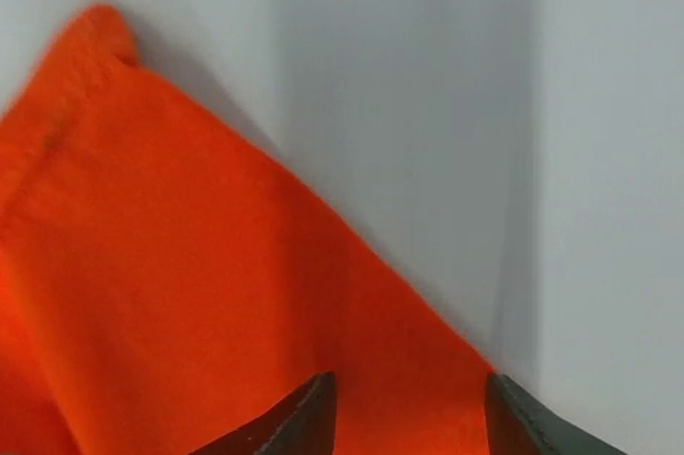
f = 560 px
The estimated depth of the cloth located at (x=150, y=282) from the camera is 14.2 centimeters.
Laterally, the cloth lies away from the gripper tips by 6.4 centimeters to the left.
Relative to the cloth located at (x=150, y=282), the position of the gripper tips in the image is lower.
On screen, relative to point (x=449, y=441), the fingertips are higher.
